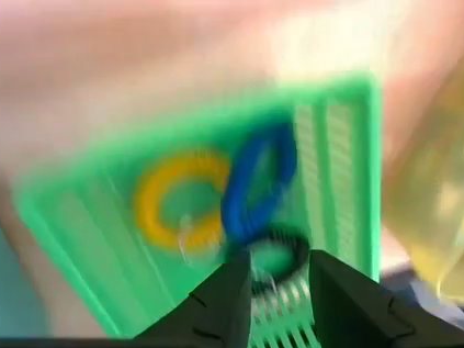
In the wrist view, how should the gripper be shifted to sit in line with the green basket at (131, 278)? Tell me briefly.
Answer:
6.6 cm left and 3.6 cm down, roughly.
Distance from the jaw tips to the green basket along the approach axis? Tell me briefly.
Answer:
4.7 cm or so.
